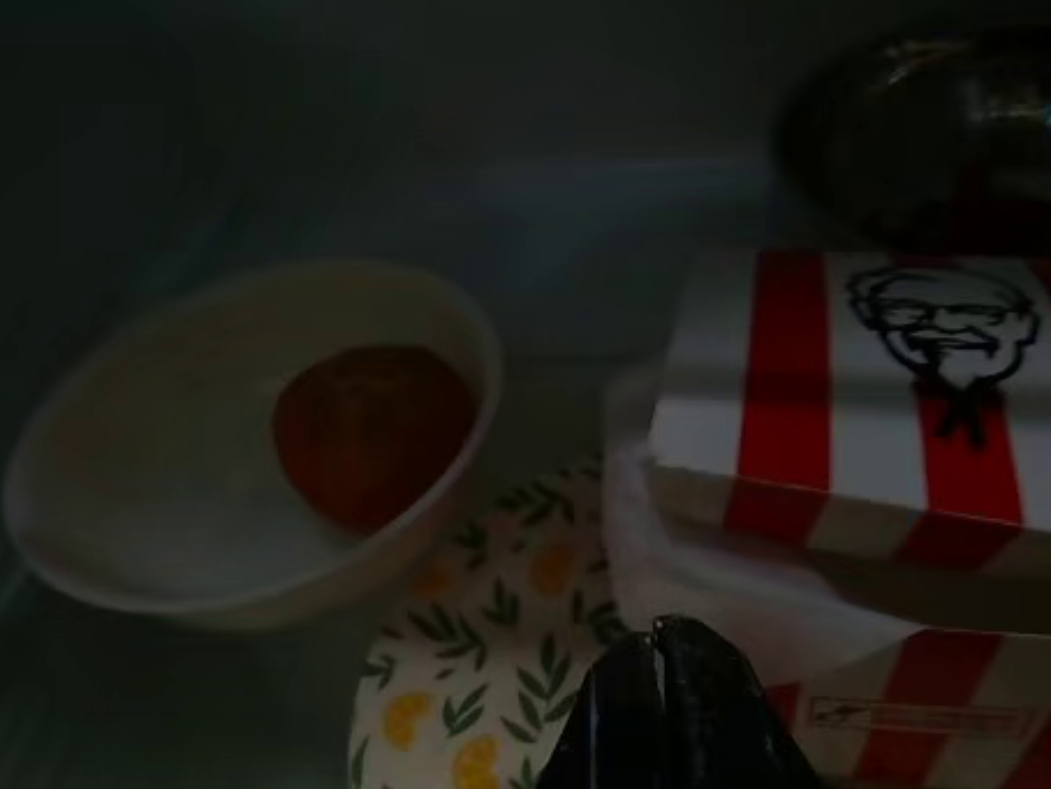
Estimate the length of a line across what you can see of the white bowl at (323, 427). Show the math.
Physical size ≈ 12.7 cm
Opposite edges: (15, 543), (501, 361)
Size in pixels = √((501 - 15)² + (543 - 361)²) = 519 px
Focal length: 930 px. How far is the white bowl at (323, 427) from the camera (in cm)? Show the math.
Distance from the camera = focal length · physical size / size in pixels = 930 · 12.7 / 519 = 22.8 cm
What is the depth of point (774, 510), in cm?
13.3
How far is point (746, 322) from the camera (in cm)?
15.8
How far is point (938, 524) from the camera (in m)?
0.127
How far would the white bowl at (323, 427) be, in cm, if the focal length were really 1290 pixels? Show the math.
Distance from the camera = focal length · physical size / size in pixels = 1290 · 12.7 / 519 = 31.6 cm
